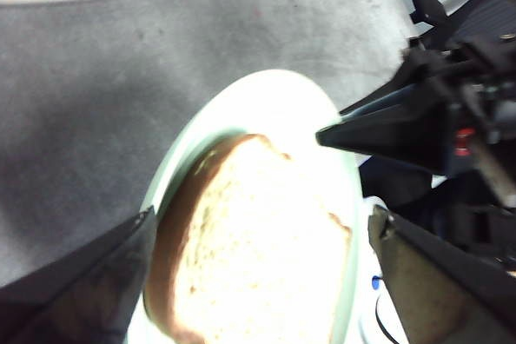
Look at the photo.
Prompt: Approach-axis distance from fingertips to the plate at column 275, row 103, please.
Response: 0.087 m.

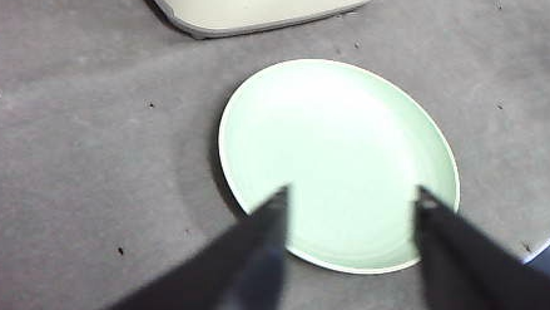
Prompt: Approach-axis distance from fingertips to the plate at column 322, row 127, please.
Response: 0.327 m.

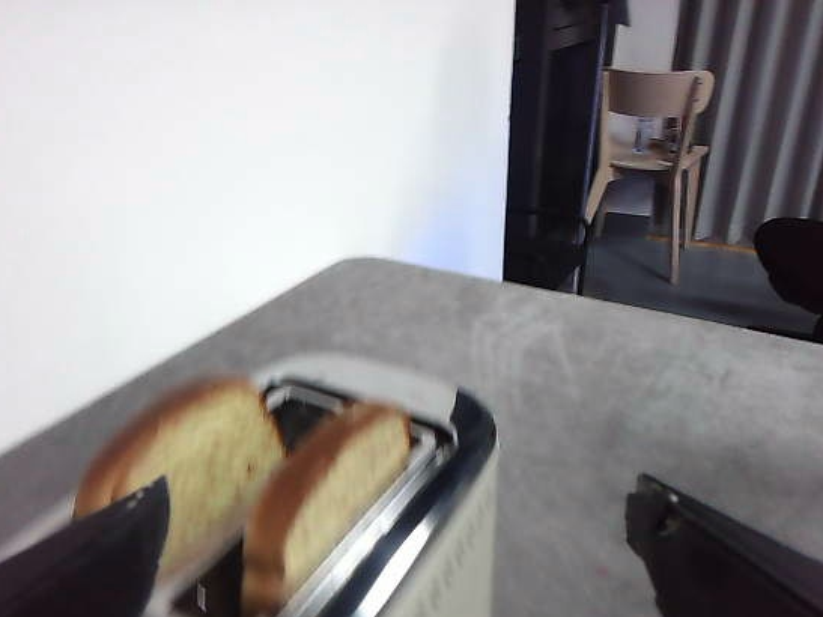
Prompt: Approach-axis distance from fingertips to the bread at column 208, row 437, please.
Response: 0.166 m.

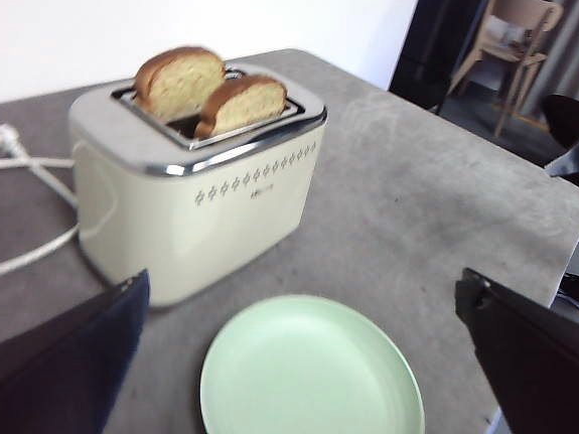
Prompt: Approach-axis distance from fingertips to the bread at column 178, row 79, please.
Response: 0.340 m.

